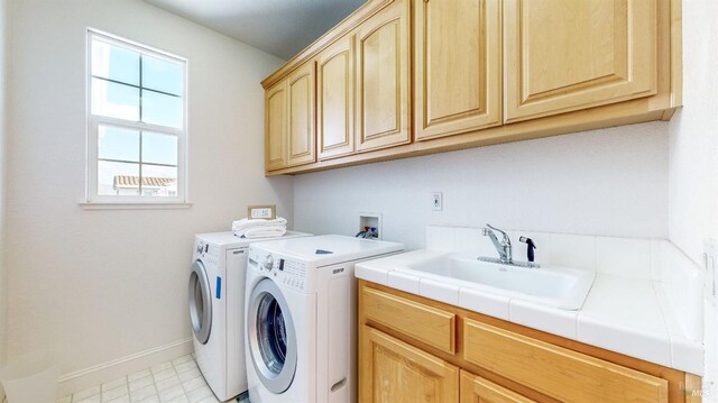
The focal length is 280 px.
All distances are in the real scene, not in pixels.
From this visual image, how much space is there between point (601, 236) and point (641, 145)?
1.21ft

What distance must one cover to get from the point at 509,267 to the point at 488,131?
1.99 feet

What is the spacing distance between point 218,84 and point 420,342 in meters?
2.43

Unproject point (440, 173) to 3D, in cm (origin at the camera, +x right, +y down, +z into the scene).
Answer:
(48, -17, 168)

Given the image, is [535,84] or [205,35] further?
[205,35]

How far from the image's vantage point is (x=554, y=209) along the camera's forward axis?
1.27 meters

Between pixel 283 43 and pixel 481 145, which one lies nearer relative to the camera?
pixel 481 145

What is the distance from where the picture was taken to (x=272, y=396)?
141cm

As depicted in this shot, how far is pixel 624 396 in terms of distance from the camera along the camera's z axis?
643 mm

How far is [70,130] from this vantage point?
5.79 ft

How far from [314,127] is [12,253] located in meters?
1.88

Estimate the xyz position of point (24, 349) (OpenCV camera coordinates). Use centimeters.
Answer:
(-193, 85, 164)

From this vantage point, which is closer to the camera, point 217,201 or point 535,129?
point 535,129

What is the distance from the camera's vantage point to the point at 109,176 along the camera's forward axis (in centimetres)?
194

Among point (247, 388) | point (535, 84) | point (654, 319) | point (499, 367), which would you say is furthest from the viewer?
point (247, 388)

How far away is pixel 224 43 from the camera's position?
2.40 m

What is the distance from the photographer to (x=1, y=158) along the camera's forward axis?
4.93 feet

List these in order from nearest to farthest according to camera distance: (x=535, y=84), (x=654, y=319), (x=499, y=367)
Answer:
(x=654, y=319) → (x=499, y=367) → (x=535, y=84)

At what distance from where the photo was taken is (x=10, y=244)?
1.60m

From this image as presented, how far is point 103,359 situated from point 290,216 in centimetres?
166

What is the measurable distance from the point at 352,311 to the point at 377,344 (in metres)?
0.20

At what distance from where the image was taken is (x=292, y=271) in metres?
1.30

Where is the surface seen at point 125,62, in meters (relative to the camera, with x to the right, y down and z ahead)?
(-1.66, -0.99, 2.01)
